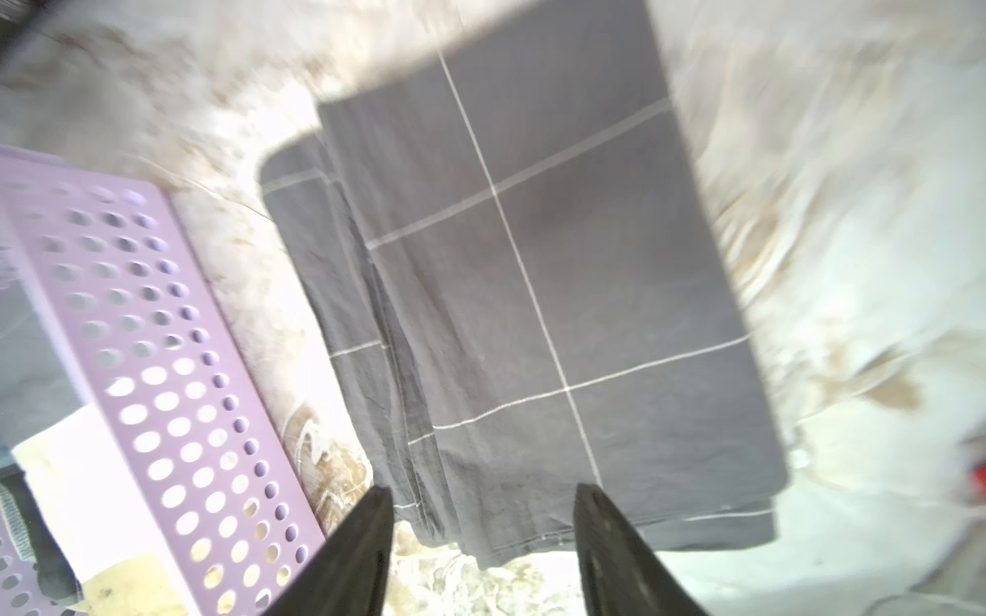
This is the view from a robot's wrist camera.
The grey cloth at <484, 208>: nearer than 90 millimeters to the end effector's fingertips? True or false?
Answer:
false
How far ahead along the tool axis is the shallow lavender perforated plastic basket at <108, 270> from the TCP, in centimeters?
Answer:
11.1 centimeters
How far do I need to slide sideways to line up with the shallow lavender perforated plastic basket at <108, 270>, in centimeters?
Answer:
left by 20.7 centimeters
